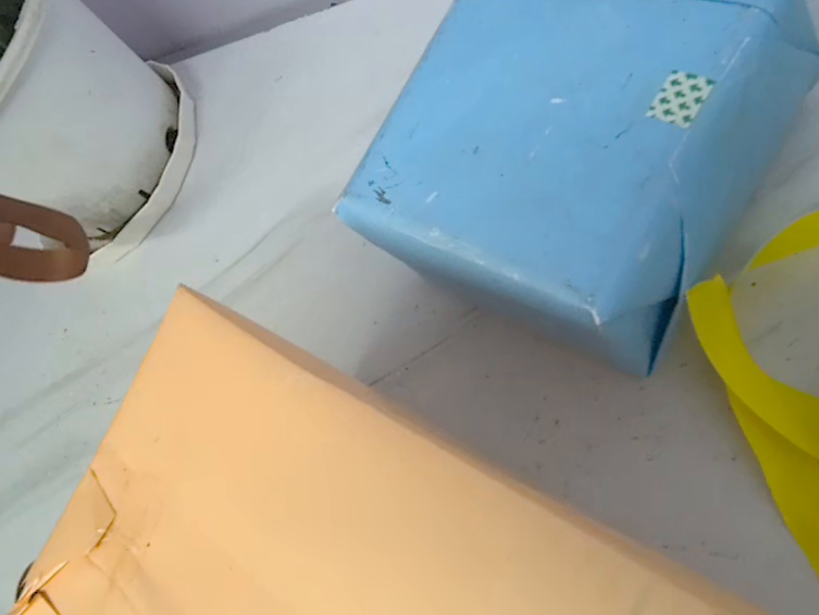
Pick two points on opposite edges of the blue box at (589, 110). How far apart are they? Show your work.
True size ≈ 14.4 cm
Edges: (440, 25), (748, 202)
Apparent size = sqrt((748 - 440)^2 + (202 - 25)^2) = 355 px
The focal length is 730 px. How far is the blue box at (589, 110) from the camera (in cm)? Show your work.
Depth = focal length * true size / apparent size = 730 * 14.4 / 355 = 29.6 cm
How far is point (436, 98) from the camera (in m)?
0.32
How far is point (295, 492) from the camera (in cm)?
22.4
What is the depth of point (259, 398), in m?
0.24
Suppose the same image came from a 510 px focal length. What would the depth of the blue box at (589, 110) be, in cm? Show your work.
Depth = focal length * true size / apparent size = 510 * 14.4 / 355 = 20.7 cm
